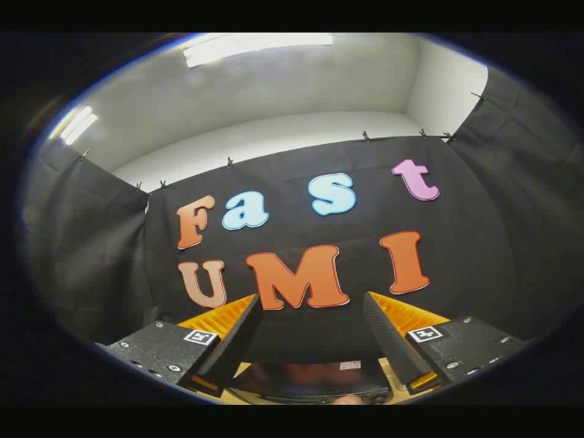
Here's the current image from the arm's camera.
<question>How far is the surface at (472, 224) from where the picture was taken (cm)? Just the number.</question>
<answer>76.0</answer>
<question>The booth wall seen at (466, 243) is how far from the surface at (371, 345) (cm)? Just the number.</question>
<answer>76.4</answer>
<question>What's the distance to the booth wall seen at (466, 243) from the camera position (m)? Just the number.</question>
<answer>0.736</answer>
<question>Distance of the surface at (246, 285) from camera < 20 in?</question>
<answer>Nope</answer>
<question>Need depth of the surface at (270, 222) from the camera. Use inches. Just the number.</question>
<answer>41.0</answer>
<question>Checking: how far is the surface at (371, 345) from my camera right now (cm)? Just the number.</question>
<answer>66.2</answer>
